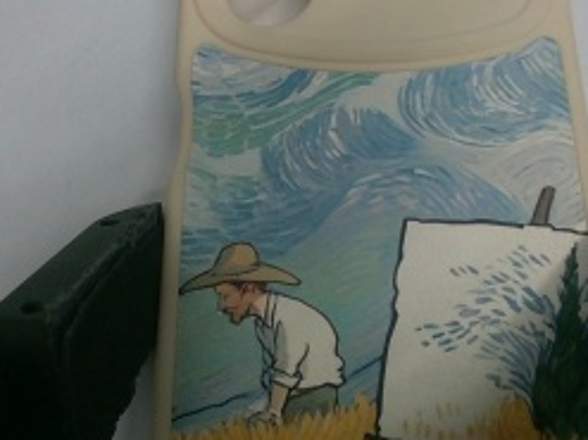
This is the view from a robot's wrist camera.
Does the camera see point (155, 3) from a shorter distance than point (343, 60)? Reply YES or NO.
=> NO
Please tell me the depth of the phone case near (372, 210) as seen from the camera. No need to be exact. Tell me briefly.
=> Estimated at 9 cm.
I'm wondering how far point (343, 60) is from the phone case near (372, 210). No need to be exact. Tell me briefly.
=> approx 3 cm
Checking: how far is point (320, 367) from point (155, 3)? No need to be exact. Tell me briefly.
=> Close to 9 cm.
